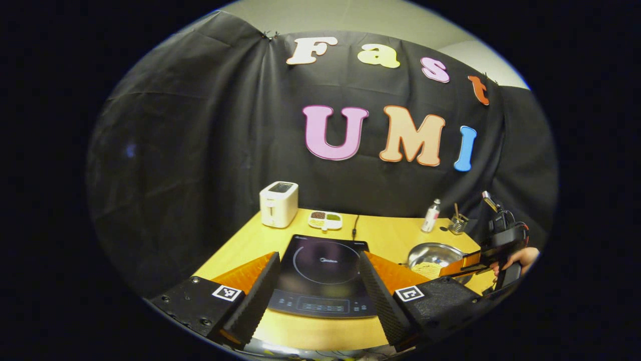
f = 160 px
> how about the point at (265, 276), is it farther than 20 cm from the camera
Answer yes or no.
No
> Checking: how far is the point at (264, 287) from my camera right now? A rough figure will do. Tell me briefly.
About 9 cm.
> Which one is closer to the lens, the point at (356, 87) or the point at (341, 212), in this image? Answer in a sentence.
The closer one is the point at (356, 87).
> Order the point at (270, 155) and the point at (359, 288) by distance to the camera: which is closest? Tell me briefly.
Closer: the point at (359, 288)
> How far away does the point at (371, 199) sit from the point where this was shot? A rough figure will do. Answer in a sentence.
The depth is 79 cm.
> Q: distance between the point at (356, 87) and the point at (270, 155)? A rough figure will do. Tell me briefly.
Roughly 61 cm in a straight line.
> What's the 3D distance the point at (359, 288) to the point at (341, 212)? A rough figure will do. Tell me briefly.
Just about 56 cm.
